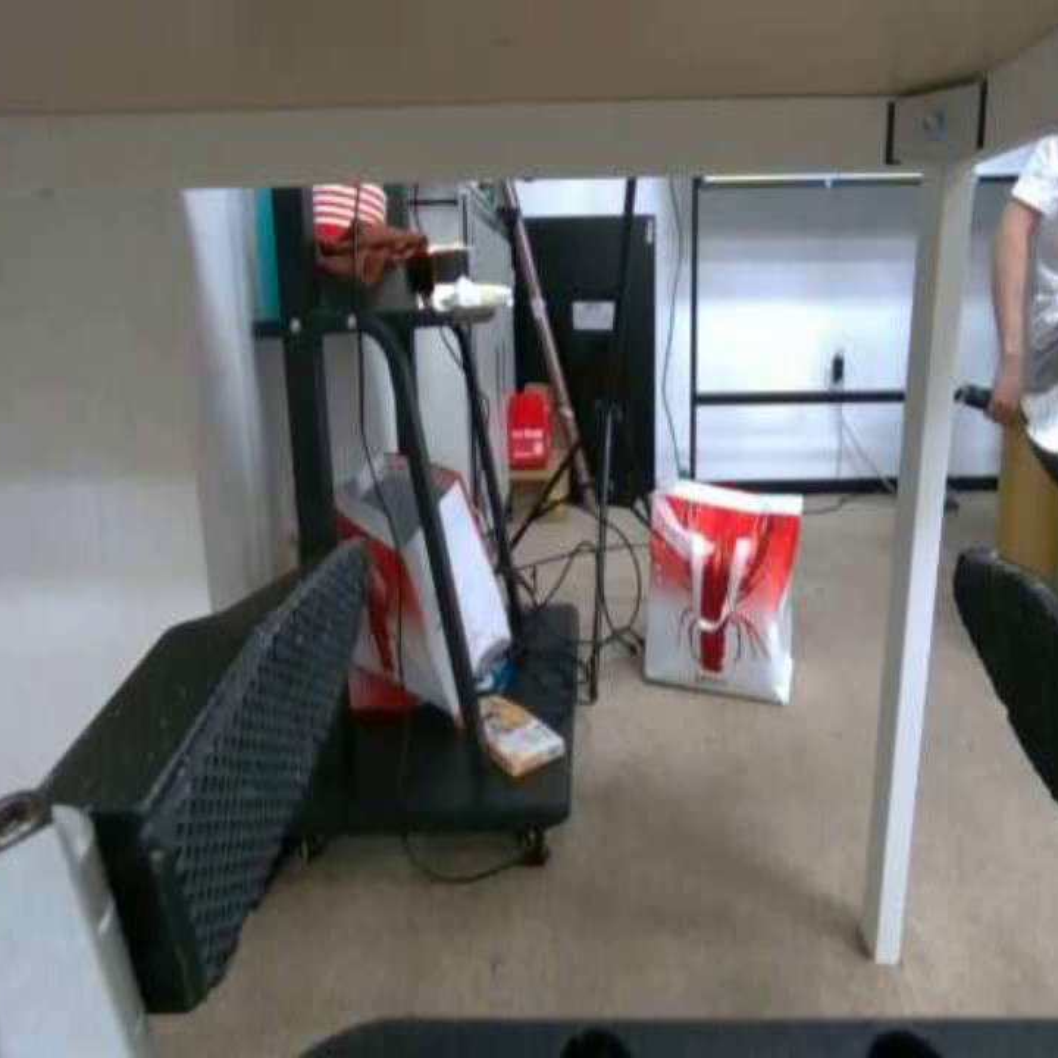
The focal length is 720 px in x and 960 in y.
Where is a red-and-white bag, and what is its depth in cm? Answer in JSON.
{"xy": [723, 592], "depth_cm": 140.4}
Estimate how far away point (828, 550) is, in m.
2.333
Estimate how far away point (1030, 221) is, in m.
1.690
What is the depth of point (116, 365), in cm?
82.1
